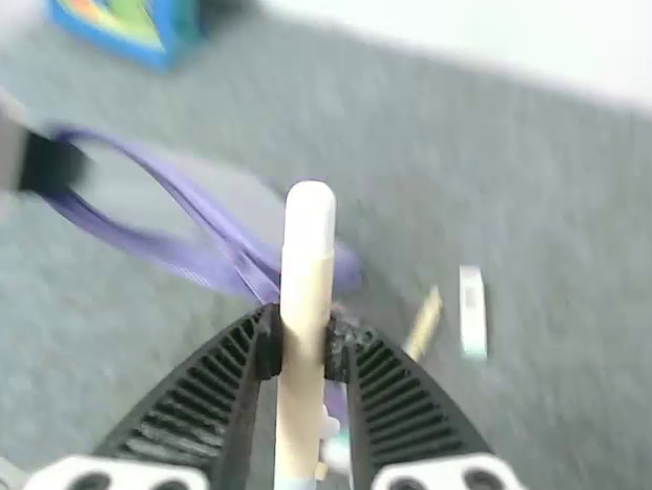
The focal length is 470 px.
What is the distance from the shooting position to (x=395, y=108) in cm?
47.0

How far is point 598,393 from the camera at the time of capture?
0.987ft

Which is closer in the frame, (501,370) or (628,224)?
(501,370)

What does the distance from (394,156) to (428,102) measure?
0.079 m

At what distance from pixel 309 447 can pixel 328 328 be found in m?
0.036

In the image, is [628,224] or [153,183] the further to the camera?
[153,183]

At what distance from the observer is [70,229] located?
1.419ft

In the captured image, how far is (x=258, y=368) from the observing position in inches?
4.49

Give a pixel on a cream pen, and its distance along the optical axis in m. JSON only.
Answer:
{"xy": [305, 254], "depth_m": 0.118}

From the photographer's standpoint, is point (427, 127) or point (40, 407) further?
point (427, 127)

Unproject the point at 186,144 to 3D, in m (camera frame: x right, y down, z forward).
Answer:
(-0.139, -0.100, 0.476)

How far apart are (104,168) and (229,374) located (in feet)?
1.415

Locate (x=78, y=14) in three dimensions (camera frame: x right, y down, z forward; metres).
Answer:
(-0.281, -0.262, 0.544)

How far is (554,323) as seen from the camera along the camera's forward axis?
33.0 cm

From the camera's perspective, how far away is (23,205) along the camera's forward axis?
17.95 inches

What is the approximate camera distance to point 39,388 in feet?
1.150

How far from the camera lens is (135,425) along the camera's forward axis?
0.084m

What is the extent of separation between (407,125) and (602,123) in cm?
17.6
